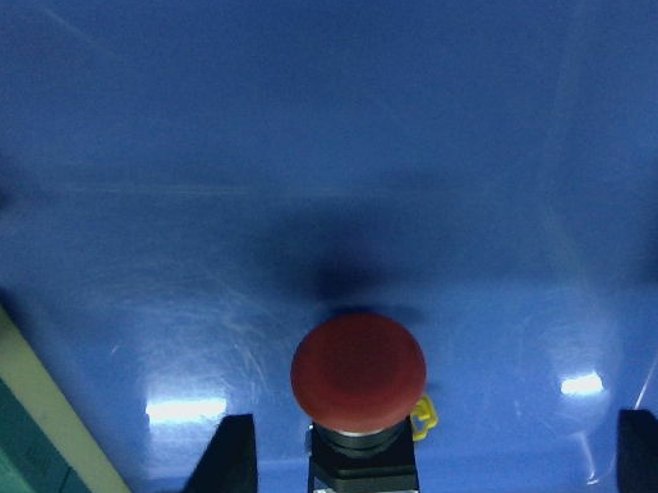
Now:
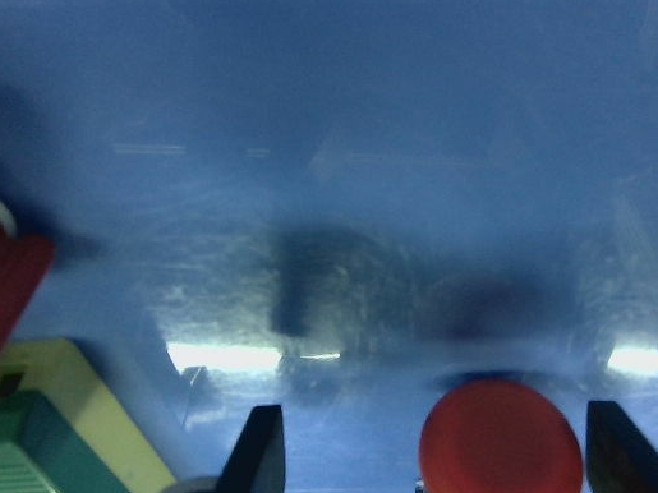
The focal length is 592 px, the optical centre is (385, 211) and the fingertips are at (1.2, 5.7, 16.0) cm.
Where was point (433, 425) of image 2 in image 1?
[304, 348]
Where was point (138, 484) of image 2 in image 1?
[49, 424]
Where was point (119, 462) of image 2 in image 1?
[33, 404]
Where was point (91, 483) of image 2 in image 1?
[10, 424]
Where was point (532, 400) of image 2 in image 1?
[390, 325]
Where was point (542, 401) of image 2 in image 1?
[397, 327]
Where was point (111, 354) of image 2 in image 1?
[22, 300]
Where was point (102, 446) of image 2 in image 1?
[17, 385]
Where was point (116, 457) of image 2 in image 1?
[30, 398]
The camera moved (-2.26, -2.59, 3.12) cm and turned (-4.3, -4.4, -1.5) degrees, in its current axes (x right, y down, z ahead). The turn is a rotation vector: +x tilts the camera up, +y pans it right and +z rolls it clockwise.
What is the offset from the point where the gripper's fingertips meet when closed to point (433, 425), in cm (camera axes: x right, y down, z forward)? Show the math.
Same point in image 1: (304, 348)
Lens distortion: small
Corrected for the turn = (304, 348) rotated by (4.3, 4.4, 1.5) degrees = (348, 300)
Disparity in y = 300 - 425 = -125 px
Pixels from centre = 300 - 211 = 89 px
Depth = (focal length · move down - pixels from centre · move ahead) / disparity = (592 · (-2.59) - 89 · 3.12) / (-125) = (-1533.28 - 277.68) / (-125) = -1810.96 / (-125) = 14.5 cm
Right of the camera = (x - centre x) · depth / focal length = (433 - 385) · 14.5 / 592 = 1.2 cm
Down from the camera = (y - centre y) · depth / focal length = (425 - 211) · 14.5 / 592 = 5.2 cm
Offset = (right, down, depth) - fingertips = (1.2, 5.2, 14.5) - (1.2, 5.7, 16.0) = (0.0, -0.5, -1.5) cm
If I closed now, would that point be between the fingertips? yes
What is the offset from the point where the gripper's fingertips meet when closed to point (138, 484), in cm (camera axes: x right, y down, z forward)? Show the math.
Same point in image 1: (49, 424)
Lens distortion: small
Corrected for the turn = (49, 424) rotated by (4.3, 4.4, 1.5) degrees = (109, 360)
Disparity in y = 360 - 484 = -124 px
Pixels from centre = 360 - 211 = 149 px
Depth = (focal length · move down - pixels from centre · move ahead) / disparity = (592 · (-2.59) - 149 · 3.12) / (-124) = (-1533.28 - 464.88) / (-124) = -1998.16 / (-124) = 16.1 cm
Right of the camera = (x - centre x) · depth / focal length = (138 - 385) · 16.1 / 592 = -6.7 cm
Down from the camera = (y - centre y) · depth / focal length = (484 - 211) · 16.1 / 592 = 7.4 cm
Offset = (right, down, depth) - fingertips = (-6.7, 7.4, 16.1) - (1.2, 5.7, 16.0) = (-7.9, 1.7, 0.1) cm
If I closed now, would that point be between the fingertips? no
